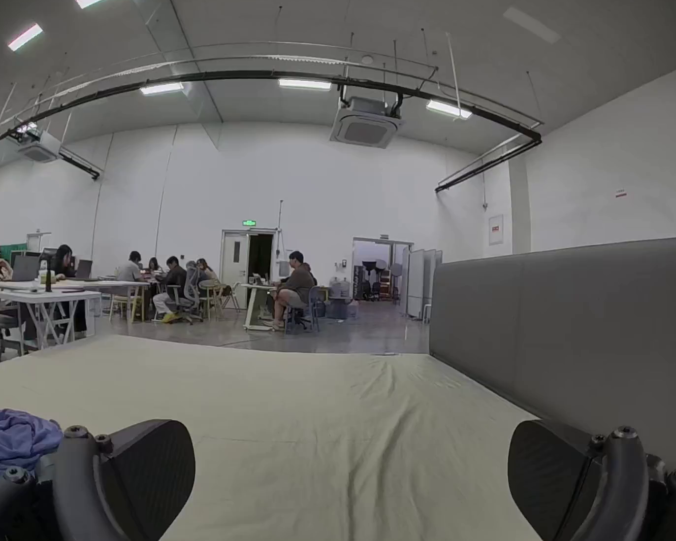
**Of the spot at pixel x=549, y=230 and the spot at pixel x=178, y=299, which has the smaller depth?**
The nearer one is the spot at pixel x=178, y=299.

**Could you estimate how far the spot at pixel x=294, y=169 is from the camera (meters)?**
It's roughly 7.33 m from the lens.

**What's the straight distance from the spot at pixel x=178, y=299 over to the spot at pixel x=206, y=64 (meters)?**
My estimate is 4.84 m.

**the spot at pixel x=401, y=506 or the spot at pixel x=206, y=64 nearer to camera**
The closer one is the spot at pixel x=401, y=506.

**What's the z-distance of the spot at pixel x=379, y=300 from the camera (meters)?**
Approximately 8.26 m.

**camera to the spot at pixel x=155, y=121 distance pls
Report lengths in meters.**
Roughly 6.38 m.

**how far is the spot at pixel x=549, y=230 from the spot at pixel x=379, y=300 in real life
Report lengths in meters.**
The distance is about 5.34 m.

